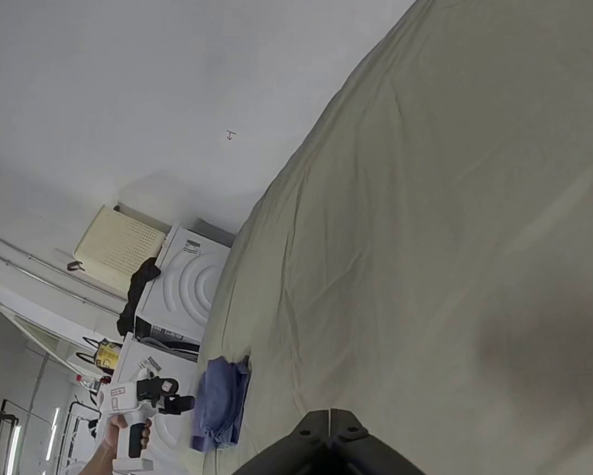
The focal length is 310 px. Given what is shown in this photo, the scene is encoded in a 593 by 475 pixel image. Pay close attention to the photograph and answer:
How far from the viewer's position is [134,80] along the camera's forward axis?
3.699ft

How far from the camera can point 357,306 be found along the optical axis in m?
0.306

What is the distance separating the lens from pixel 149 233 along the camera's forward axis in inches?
68.72

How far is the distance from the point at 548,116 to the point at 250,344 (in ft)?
1.949

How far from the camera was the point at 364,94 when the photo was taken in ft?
2.085

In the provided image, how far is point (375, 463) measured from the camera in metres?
0.064

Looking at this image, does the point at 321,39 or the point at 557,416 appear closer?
the point at 557,416

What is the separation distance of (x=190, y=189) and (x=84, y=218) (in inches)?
41.72

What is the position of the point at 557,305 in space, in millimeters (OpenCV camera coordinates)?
(139, 32, 124)

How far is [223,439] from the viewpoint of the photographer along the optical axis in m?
0.495

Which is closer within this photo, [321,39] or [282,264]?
[282,264]

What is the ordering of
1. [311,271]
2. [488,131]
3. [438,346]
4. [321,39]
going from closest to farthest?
[438,346] < [488,131] < [311,271] < [321,39]

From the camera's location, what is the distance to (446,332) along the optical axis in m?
0.190

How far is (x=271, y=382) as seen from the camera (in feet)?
1.379

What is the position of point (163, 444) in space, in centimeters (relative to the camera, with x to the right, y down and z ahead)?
(-57.3, 81.6, 101.2)

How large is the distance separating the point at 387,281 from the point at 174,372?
4.088ft

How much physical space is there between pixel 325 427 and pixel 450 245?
18.5cm

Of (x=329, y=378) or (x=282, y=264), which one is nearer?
(x=329, y=378)

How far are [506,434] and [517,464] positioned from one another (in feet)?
0.060

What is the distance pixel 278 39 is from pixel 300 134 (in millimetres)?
399

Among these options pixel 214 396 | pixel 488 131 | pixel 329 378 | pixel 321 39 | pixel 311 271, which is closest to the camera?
pixel 488 131

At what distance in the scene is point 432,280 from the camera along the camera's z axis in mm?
225

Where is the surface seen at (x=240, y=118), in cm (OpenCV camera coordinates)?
(-23.3, -49.2, 122.3)
